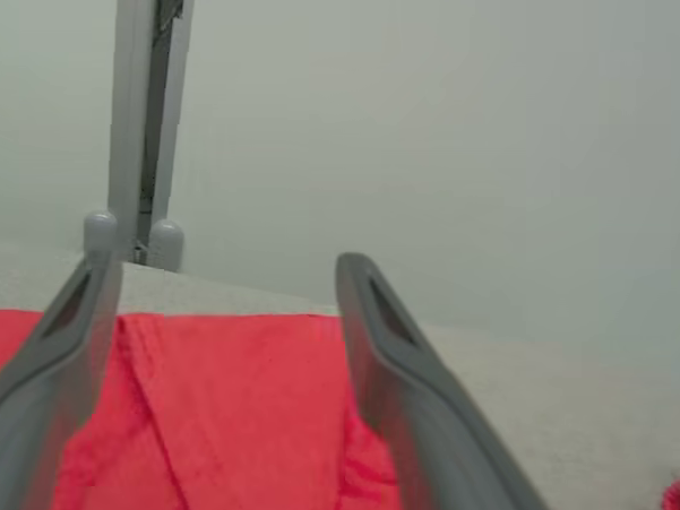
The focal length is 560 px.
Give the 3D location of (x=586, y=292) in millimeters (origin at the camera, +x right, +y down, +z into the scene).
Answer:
(271, 41, 679)

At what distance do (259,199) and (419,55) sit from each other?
222mm

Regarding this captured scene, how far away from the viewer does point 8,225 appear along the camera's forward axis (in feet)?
2.012

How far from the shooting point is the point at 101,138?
0.573 m

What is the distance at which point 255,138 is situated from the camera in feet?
1.934

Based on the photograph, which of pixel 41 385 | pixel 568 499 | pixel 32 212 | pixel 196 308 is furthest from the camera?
pixel 32 212

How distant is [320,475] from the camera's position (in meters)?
0.227

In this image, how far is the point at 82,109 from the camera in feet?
1.823

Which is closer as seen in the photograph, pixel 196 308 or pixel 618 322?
pixel 196 308

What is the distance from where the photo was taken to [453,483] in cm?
7.0

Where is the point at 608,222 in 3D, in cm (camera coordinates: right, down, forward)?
(27.6, -3.6, 63.8)

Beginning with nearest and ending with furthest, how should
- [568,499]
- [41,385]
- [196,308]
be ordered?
[41,385] → [568,499] → [196,308]

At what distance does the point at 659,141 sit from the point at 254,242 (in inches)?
16.70

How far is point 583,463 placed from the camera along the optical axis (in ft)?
0.968

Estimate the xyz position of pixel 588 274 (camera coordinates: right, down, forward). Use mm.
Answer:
(269, 20, 668)

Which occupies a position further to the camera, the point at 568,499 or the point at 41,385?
the point at 568,499

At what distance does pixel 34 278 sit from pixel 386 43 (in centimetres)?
39.6

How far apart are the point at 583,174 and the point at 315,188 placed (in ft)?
0.892

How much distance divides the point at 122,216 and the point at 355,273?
0.578 metres

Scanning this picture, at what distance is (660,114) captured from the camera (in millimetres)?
586

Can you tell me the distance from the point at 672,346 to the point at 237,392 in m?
0.625

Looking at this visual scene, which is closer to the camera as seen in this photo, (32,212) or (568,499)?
(568,499)

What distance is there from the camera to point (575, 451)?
0.301m
